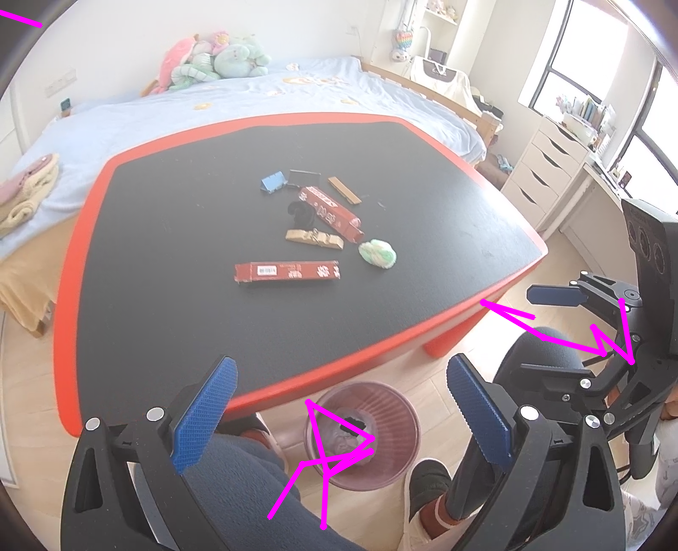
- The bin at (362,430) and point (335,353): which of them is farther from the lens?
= bin at (362,430)
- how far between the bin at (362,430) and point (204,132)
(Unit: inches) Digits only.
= 29.0
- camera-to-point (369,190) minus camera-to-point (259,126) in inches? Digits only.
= -3.1
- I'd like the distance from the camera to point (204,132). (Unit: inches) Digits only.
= 15.2
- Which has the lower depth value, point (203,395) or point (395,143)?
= point (203,395)
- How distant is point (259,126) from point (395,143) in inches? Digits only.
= 10.6
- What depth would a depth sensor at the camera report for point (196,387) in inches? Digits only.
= 3.1
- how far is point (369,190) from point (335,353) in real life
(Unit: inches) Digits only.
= 9.0
